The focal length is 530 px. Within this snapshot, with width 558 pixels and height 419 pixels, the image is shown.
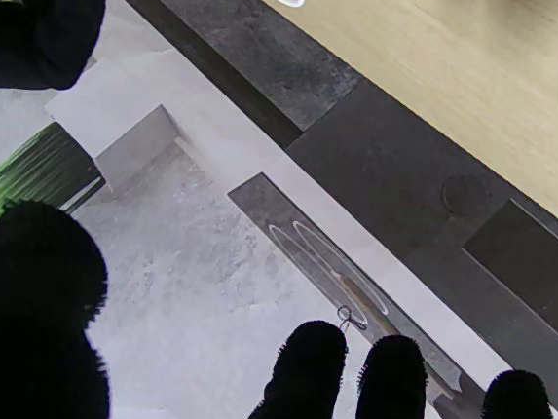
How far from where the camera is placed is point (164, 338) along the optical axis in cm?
43.6

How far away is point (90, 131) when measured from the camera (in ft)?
1.670

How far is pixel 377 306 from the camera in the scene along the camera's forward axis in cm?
40.8

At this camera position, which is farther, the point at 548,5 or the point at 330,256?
the point at 330,256

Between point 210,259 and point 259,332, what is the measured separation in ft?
0.247

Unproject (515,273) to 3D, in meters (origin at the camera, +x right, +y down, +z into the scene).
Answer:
(0.181, 0.049, 0.392)

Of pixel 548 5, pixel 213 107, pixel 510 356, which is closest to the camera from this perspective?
pixel 548 5

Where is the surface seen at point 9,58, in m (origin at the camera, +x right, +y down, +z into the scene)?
(-0.119, -0.066, 0.249)

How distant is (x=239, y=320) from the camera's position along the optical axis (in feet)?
1.405

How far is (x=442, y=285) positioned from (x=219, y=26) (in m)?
0.319

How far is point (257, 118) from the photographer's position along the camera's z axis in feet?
1.592

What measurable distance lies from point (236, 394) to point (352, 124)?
24.3 cm

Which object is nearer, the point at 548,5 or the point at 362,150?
the point at 548,5

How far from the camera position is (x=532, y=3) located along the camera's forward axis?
195 mm

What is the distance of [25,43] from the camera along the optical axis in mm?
250

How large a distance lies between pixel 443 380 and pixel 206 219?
23.3 centimetres

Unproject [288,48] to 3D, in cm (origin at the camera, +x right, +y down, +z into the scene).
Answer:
(1.0, -14.7, 50.2)

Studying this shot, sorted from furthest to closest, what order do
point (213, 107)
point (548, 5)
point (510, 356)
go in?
1. point (213, 107)
2. point (510, 356)
3. point (548, 5)

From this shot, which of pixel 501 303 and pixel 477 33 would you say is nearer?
pixel 477 33

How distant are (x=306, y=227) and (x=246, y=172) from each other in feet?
0.243

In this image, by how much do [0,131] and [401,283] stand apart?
402 mm

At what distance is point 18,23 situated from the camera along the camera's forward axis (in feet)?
0.829

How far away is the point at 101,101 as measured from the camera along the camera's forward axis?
1.703ft
